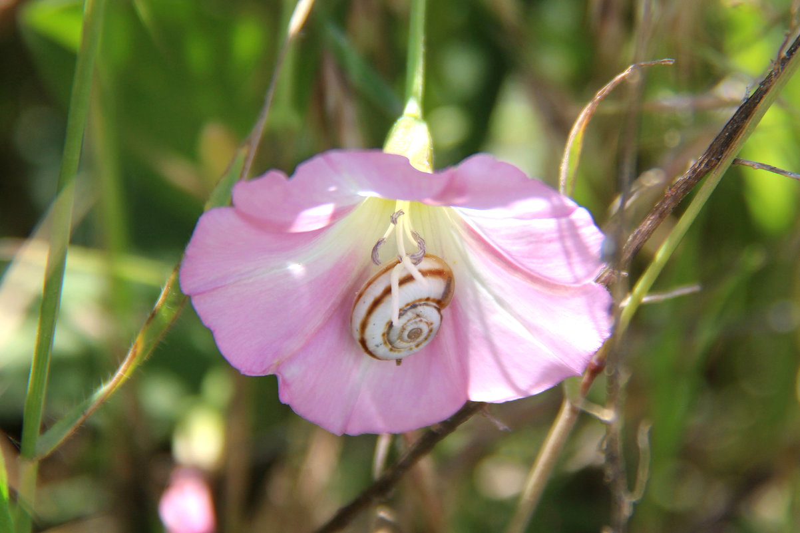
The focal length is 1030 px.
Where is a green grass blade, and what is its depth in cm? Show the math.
Pixel: (144, 337)
Endpoints: (40, 457), (245, 150)
Size in the image = √((245 − 40)² + (457 − 150)²) = 369 px
Actual size ≈ 2.8 cm
Distance = focal length × actual size ÷ size in the image = 1030 × 2.8 ÷ 369 = 7.8 cm
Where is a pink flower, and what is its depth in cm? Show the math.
Pixel: (327, 263)
Endpoints: (183, 279), (605, 291)
Size in the image = √((605 − 183)² + (291 − 279)²) = 422 px
Actual size ≈ 3.5 cm
Distance = focal length × actual size ÷ size in the image = 1030 × 3.5 ÷ 422 = 8.5 cm
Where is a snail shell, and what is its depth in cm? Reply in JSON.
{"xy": [410, 313], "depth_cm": 8.3}
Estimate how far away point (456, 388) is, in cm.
8.6
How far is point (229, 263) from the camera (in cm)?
8.0
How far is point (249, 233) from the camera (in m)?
0.079
